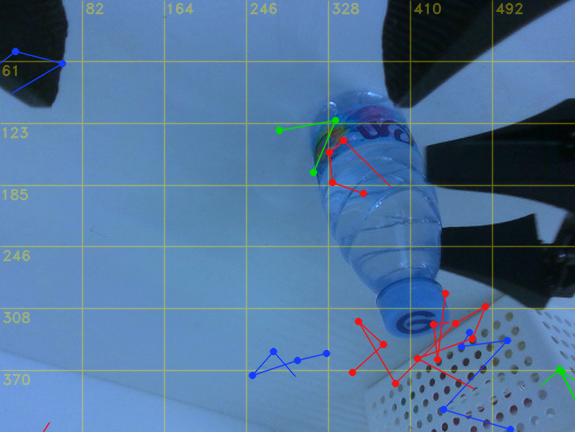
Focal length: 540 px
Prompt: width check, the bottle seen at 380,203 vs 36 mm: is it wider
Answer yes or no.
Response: yes

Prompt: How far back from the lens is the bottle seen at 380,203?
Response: 290 mm

